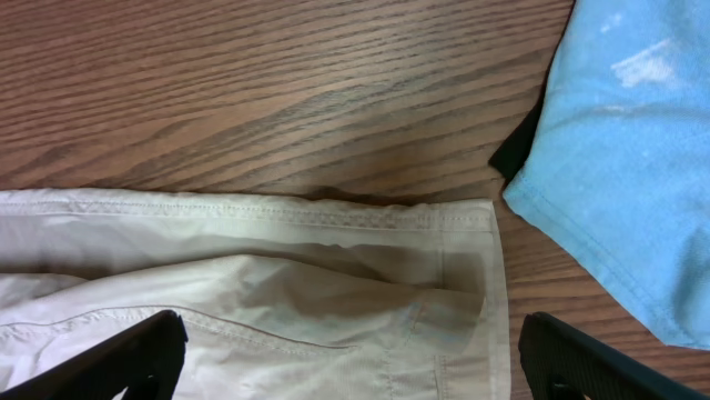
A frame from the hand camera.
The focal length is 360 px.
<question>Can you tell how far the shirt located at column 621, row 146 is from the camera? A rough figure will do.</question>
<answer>about 17 cm</answer>
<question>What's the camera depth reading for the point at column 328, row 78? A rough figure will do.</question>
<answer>about 19 cm</answer>
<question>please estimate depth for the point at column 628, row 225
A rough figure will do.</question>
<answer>about 18 cm</answer>
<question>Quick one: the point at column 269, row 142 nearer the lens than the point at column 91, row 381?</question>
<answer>no</answer>
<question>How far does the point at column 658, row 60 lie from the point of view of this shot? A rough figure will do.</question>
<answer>about 16 cm</answer>
